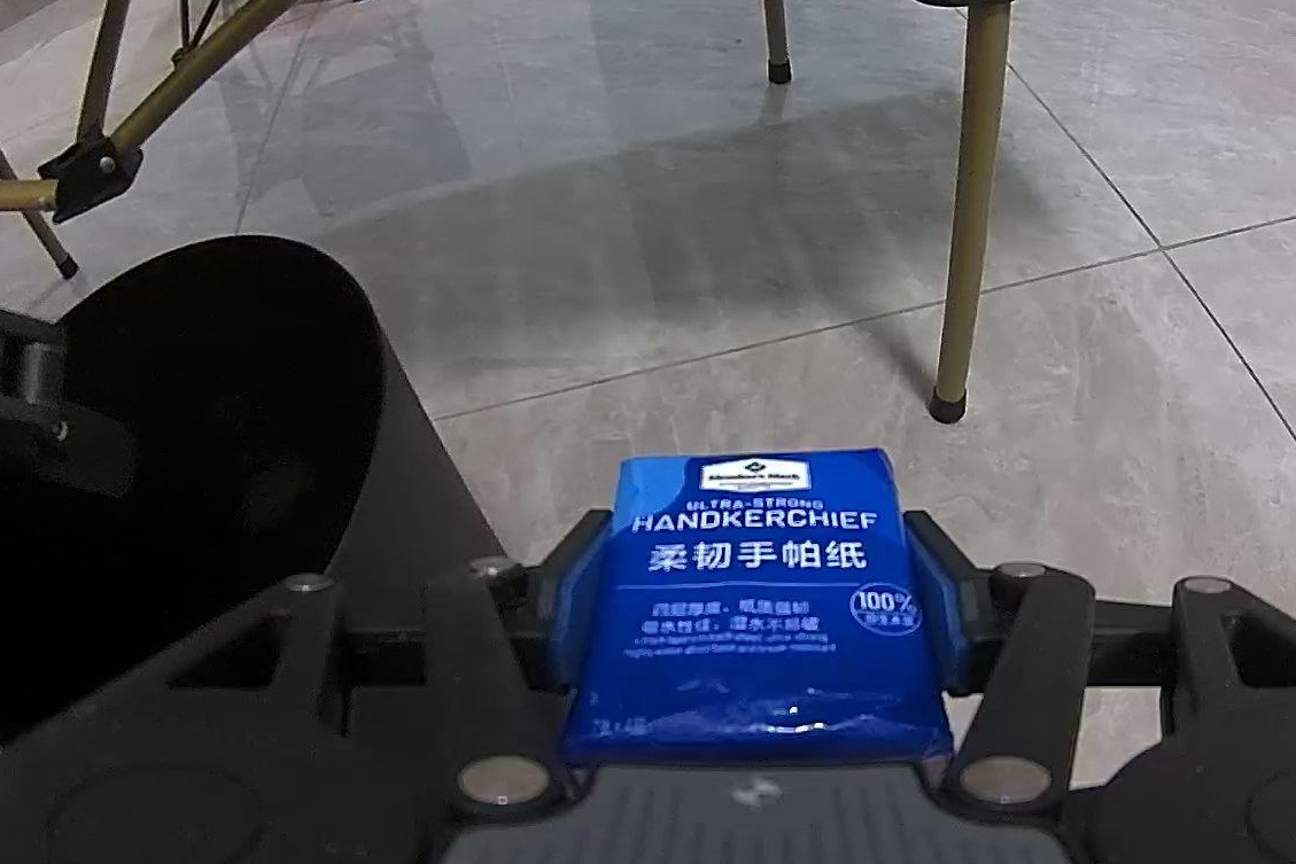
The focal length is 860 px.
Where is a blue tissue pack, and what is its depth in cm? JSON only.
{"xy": [759, 616], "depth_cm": 10.0}
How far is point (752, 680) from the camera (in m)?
0.091
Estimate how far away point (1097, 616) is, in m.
0.090
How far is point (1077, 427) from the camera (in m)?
0.529
